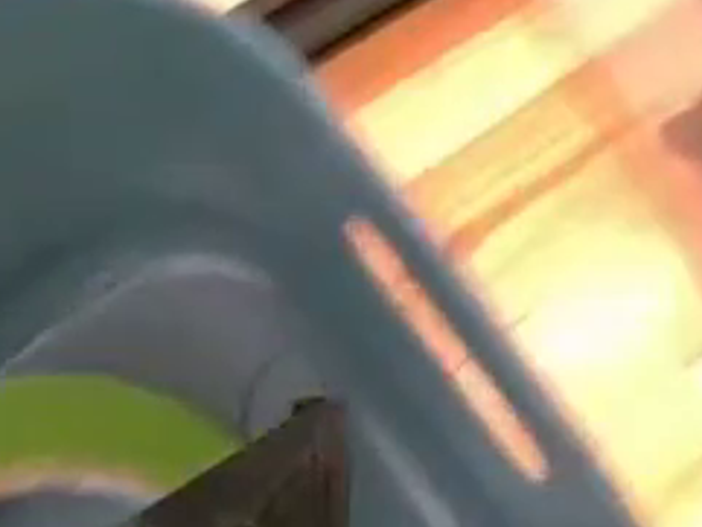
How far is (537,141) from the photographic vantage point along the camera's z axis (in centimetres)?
26.9

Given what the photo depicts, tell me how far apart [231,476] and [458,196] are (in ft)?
0.621

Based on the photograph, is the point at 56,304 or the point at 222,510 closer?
the point at 222,510

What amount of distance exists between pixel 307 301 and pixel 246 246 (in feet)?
0.071

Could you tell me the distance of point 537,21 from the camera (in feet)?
0.898

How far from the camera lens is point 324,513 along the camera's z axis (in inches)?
3.70

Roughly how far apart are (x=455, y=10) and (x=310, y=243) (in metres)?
0.098

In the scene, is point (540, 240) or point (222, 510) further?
point (540, 240)

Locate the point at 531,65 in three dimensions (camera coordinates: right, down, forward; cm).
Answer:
(5.3, -5.8, 27.2)

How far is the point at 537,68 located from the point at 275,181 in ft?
0.355

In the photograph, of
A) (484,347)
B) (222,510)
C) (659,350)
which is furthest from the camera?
(659,350)

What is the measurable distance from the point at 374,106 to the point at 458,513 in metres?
0.115

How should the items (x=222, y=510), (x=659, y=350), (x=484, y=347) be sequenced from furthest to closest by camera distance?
(x=659, y=350)
(x=484, y=347)
(x=222, y=510)

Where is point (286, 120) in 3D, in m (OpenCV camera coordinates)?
(-0.010, -0.024, 0.164)

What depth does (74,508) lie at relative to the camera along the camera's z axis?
246mm

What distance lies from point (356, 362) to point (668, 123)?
112 mm

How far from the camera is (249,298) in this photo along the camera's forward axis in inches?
10.28

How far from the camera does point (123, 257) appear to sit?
0.263 metres

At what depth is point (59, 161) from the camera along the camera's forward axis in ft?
0.702

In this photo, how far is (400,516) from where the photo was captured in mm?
251

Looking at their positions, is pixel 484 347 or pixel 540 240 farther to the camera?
pixel 540 240

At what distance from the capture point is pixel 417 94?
27.1 cm

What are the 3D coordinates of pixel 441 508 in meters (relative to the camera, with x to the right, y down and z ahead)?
(0.025, 0.066, 0.251)
